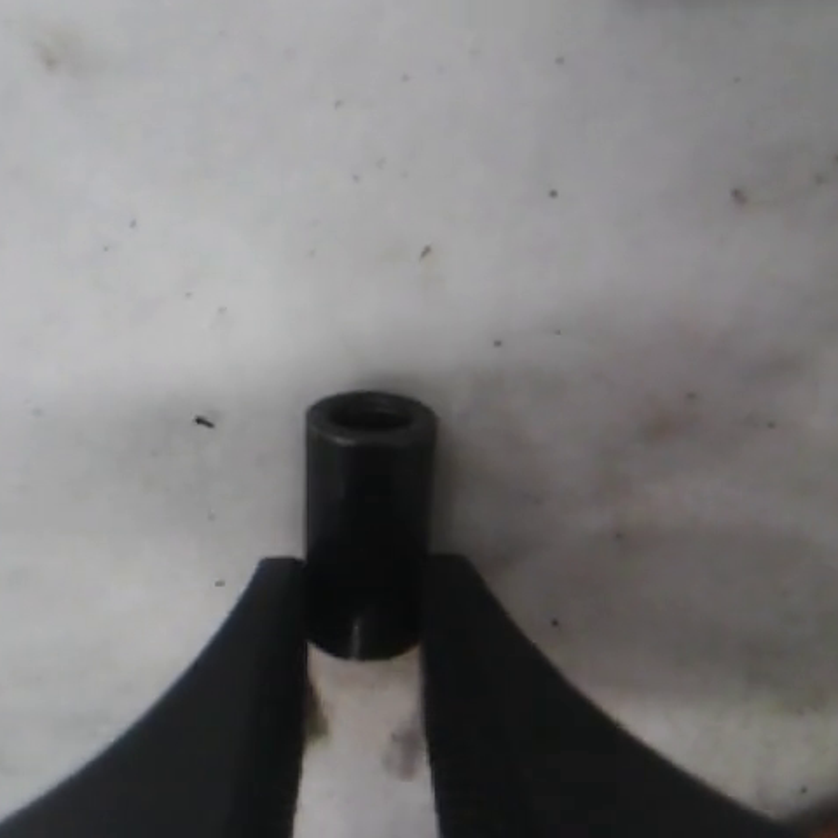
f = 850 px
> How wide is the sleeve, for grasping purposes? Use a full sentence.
The physical width of the sleeve comes out to 17 mm.
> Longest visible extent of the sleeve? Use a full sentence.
Along its longest axis, the sleeve measures 36 mm.
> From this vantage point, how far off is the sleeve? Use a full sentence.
Seen from the camera, the sleeve lies at a depth of 107 mm.
